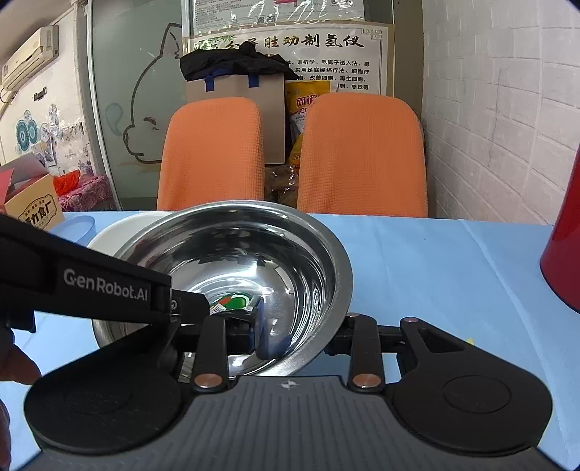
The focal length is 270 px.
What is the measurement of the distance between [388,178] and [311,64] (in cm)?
67.3

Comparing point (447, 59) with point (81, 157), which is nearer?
point (447, 59)

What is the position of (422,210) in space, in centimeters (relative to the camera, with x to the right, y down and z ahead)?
(39.1, -7.5, 73.4)

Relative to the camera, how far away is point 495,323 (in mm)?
187

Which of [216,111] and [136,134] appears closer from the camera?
[216,111]

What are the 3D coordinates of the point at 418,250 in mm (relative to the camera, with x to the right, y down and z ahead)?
(148, 16, 290)

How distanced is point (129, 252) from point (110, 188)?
1794 mm

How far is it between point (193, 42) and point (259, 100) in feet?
1.749

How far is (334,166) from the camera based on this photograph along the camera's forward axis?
748 mm

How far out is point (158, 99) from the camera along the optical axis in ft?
3.939

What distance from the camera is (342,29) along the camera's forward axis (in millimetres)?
896

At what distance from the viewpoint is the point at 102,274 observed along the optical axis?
0.057 meters

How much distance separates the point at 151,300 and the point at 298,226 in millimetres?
104

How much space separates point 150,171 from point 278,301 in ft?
5.205

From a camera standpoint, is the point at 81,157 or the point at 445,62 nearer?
the point at 445,62

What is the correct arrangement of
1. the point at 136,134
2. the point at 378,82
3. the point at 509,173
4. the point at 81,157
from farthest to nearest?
the point at 81,157 > the point at 136,134 > the point at 378,82 > the point at 509,173

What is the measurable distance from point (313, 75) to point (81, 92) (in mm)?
1492

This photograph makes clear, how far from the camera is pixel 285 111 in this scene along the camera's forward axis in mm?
1006

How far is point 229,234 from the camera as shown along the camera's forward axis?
184 mm

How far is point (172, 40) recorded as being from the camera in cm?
101.5

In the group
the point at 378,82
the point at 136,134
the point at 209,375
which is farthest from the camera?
the point at 136,134

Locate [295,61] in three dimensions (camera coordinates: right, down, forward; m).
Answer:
(0.023, -0.768, 1.015)

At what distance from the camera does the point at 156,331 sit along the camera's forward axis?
0.076m
